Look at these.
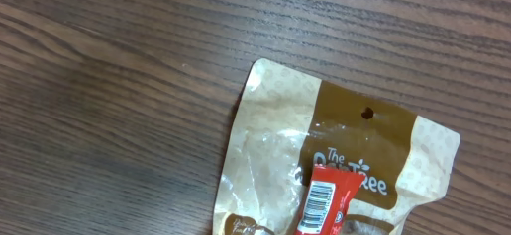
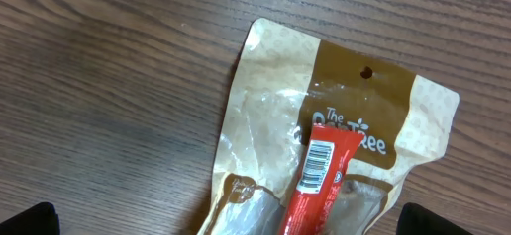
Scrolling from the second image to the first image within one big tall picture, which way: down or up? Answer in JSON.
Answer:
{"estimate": "up"}
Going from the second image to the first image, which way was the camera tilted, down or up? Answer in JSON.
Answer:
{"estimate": "up"}
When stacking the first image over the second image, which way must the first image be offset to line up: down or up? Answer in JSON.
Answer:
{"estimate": "up"}
